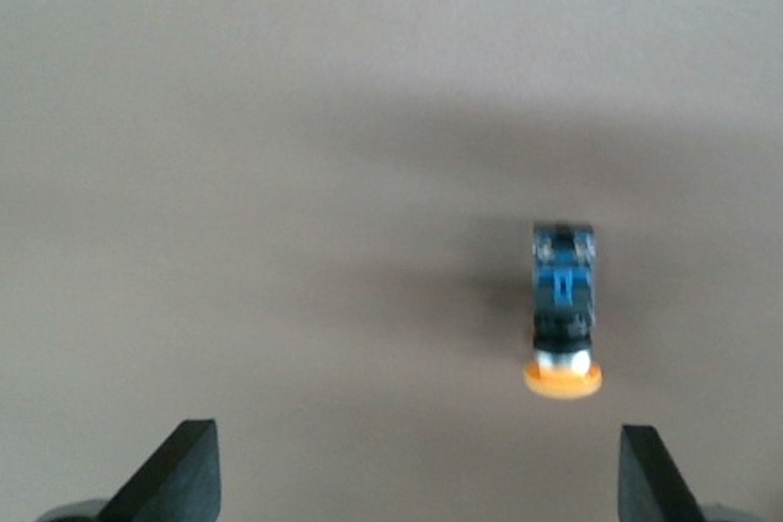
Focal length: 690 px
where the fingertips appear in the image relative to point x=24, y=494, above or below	above
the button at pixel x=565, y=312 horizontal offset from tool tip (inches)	right 2.3
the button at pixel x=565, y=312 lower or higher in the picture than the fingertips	higher
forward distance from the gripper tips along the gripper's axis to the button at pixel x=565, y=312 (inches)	6.5
